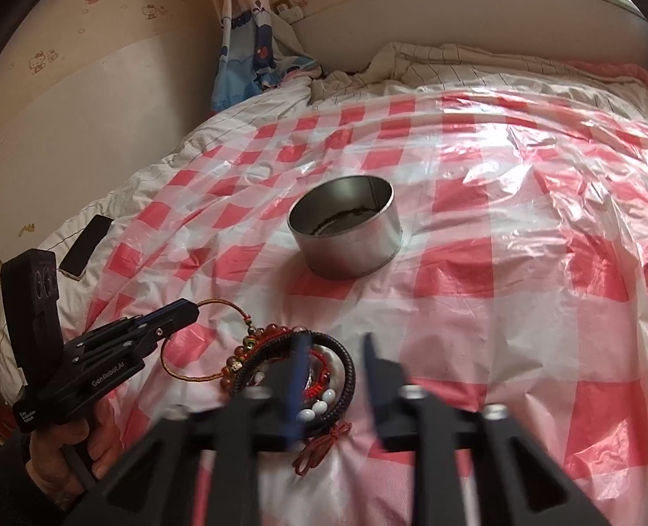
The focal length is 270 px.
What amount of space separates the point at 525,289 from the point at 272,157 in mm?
525

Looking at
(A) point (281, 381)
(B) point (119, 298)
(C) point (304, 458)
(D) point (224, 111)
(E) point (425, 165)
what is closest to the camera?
(A) point (281, 381)

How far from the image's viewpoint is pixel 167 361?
20.6 cm

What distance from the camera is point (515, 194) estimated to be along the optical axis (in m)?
0.198

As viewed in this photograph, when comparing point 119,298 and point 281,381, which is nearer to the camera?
point 281,381

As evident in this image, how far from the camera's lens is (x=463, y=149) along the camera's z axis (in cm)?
30.7

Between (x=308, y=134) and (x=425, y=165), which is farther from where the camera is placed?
(x=308, y=134)

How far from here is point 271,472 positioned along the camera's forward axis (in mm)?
118

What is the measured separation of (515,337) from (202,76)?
1.245 meters

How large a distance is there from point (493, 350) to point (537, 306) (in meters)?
0.040

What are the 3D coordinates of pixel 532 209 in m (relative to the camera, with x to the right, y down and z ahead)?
(0.172, -0.048, 0.172)

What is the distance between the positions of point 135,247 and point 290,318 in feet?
1.220

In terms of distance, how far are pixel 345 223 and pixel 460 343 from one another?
17.4 centimetres

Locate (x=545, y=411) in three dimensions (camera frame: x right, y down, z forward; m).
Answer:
(0.108, 0.071, 0.083)

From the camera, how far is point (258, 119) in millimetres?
664

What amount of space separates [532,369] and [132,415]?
0.310 metres

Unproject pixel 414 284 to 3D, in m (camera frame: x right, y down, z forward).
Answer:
(0.065, 0.015, 0.186)

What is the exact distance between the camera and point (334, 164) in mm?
395

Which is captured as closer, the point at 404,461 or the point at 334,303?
the point at 404,461

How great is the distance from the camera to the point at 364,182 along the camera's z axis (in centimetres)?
25.9

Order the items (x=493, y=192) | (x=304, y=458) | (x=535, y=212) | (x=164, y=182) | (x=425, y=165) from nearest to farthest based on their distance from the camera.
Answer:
(x=304, y=458)
(x=535, y=212)
(x=493, y=192)
(x=425, y=165)
(x=164, y=182)

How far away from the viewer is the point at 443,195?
0.815ft

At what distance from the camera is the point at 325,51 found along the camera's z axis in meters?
0.839
